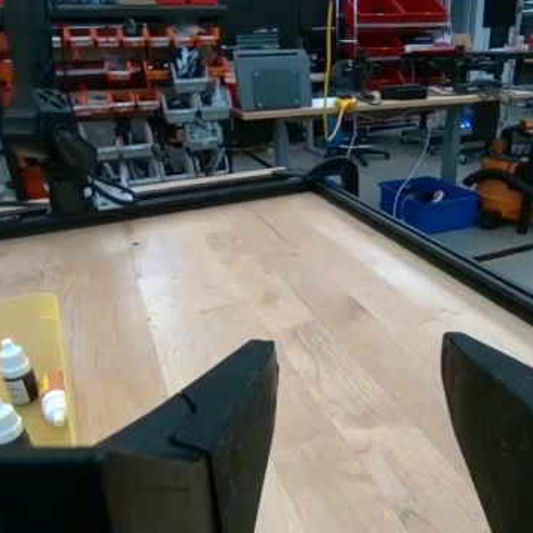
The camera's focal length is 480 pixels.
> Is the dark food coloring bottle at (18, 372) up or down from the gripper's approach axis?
Down
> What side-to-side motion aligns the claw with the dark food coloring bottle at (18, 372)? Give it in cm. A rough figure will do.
Left 21 cm
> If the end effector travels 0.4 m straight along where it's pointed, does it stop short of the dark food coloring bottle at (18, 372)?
No
